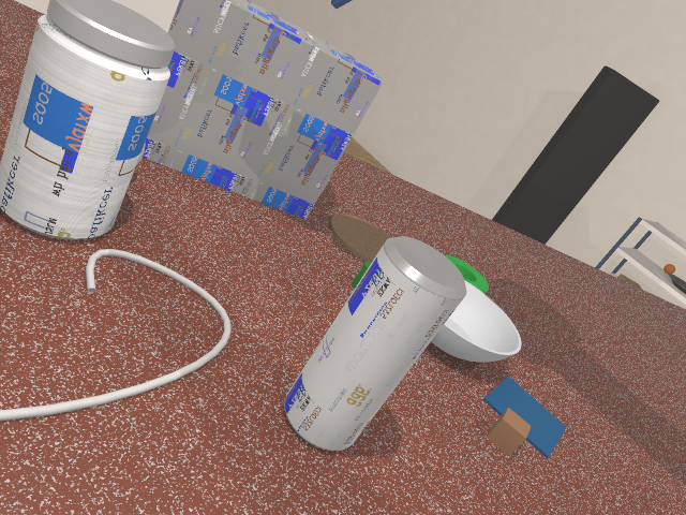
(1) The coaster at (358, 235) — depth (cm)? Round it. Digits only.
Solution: 63
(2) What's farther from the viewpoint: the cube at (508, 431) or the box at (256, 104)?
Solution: box
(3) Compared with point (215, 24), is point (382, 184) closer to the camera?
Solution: No.
